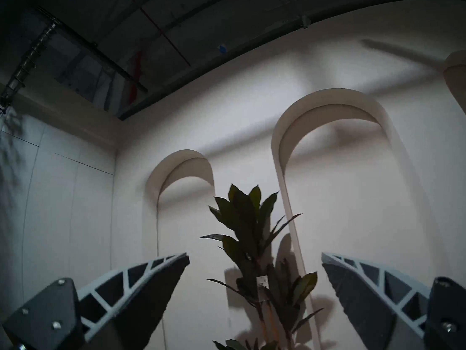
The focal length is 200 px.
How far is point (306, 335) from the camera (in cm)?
105.8
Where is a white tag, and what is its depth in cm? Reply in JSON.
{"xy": [261, 280], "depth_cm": 105.9}
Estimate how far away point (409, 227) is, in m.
1.15
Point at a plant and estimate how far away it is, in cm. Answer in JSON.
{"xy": [242, 214], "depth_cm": 105.4}
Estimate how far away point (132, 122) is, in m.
2.25
